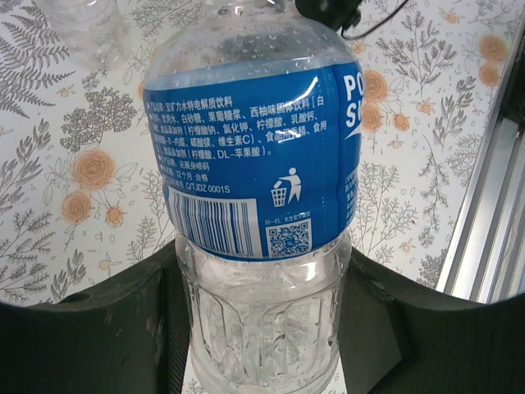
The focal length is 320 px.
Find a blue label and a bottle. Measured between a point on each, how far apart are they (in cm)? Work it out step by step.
Blue label: pixel (257, 155), depth ≈ 7.1 cm
Bottle: pixel (254, 90), depth ≈ 6.8 cm
Difference across the image ≈ 1.3 cm
Depth difference = 7.1 − 6.8 = 0.3 cm
Distance = √(difference across the image² + depth difference²) = √(1.3² + 0.3²) = 1.3 cm
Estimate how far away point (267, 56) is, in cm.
7.2
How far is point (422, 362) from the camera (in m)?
0.062
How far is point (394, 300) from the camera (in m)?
0.073
